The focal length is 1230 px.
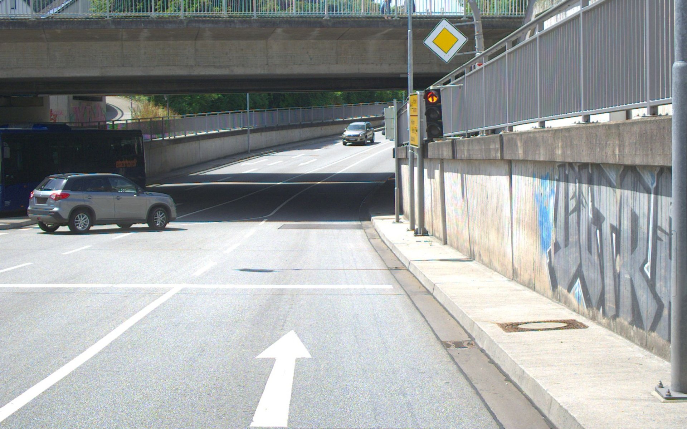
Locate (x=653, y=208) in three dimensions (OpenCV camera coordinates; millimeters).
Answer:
(2430, -15, 9556)

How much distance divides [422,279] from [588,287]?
6.93 meters

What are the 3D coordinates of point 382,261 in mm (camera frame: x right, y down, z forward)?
(763, 951, 22842)

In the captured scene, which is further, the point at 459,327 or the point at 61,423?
the point at 459,327

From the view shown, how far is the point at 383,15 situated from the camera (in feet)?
135

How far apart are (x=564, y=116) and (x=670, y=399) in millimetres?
6377

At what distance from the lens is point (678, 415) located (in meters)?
7.21

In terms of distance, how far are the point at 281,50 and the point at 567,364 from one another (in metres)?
35.0

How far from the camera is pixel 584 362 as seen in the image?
925cm

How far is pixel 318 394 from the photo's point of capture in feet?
28.8

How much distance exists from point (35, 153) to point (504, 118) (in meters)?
26.7

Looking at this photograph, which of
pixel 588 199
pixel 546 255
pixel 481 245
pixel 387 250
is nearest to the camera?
pixel 588 199

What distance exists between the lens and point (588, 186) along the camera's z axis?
39.3 feet

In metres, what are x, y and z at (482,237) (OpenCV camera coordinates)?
(2.40, 0.46, 20.85)

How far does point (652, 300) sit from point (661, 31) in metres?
2.07

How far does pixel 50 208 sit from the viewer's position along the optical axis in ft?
105

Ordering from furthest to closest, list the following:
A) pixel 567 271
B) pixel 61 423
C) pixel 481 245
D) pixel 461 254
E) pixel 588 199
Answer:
pixel 461 254, pixel 481 245, pixel 567 271, pixel 588 199, pixel 61 423

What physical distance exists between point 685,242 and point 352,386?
262cm

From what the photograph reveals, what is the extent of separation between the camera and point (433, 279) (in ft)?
59.6

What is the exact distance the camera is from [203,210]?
43.8 metres

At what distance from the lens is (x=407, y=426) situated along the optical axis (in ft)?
25.4

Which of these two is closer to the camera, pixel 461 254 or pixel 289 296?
pixel 289 296
